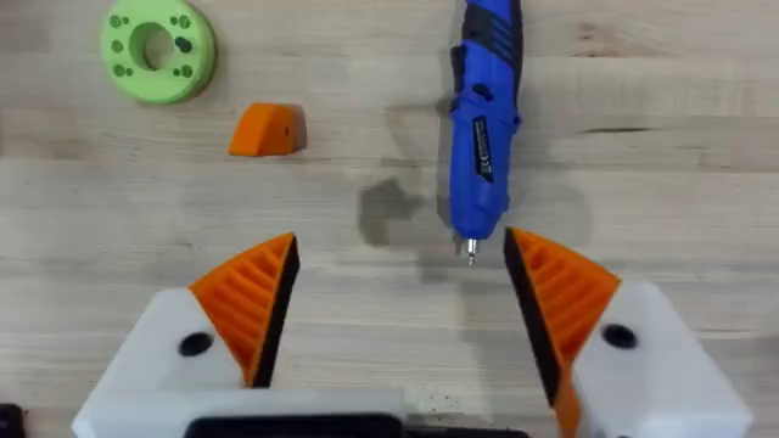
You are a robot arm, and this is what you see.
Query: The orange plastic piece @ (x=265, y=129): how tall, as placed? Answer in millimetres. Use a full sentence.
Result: In this pose, the height of the orange plastic piece @ (x=265, y=129) is 89 mm.
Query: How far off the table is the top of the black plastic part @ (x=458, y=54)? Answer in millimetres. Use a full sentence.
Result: Measured up from the table, the highest point of the black plastic part @ (x=458, y=54) is at 29 mm.
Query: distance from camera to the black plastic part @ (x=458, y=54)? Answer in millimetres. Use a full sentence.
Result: The camera is separated from the black plastic part @ (x=458, y=54) by 341 mm.
